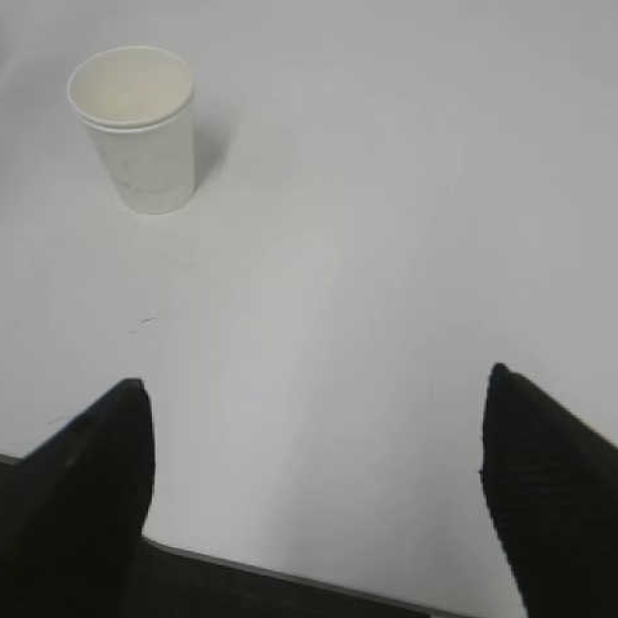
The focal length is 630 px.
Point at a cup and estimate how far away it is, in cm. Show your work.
Position in the image: (130, 93)
Edges: (131, 46), (131, 207)
Size in the image = 207 - 46 = 161 px
True size ≈ 9.8 cm
Depth = focal length × true size / size in the image = 630 × 9.8 / 161 = 38.3 cm
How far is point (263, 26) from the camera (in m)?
0.531
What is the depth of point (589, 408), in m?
0.360
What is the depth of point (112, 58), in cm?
36.8
